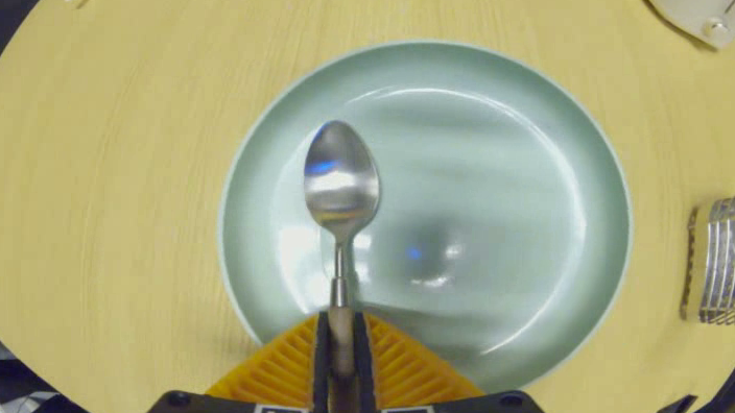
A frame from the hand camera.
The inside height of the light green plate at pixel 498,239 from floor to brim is 22 millimeters.
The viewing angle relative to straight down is 10 deg.
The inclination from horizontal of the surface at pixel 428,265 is 0 deg.
